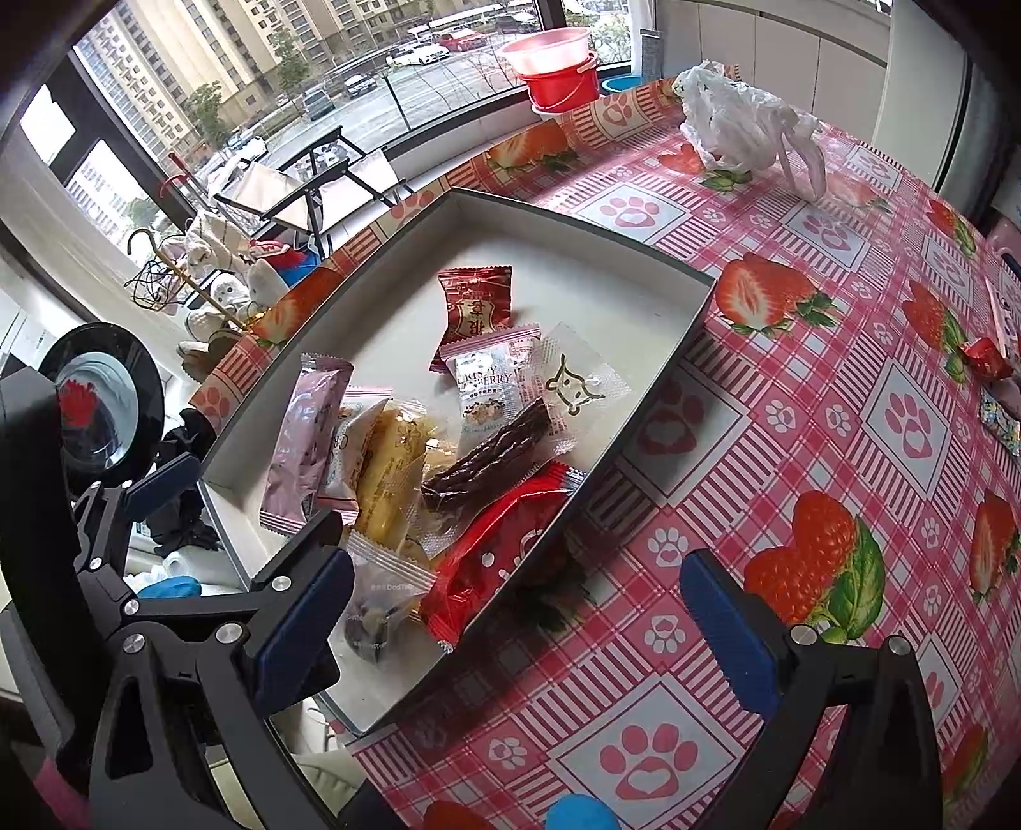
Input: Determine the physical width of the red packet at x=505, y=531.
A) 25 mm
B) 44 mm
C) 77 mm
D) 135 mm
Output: A
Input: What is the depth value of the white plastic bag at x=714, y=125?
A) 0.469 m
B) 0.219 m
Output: B
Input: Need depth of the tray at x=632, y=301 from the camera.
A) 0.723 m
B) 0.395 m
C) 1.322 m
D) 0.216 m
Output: D
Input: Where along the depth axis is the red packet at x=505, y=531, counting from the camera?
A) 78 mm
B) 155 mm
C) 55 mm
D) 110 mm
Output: B
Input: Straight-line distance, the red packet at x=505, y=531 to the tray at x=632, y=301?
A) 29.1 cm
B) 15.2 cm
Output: B
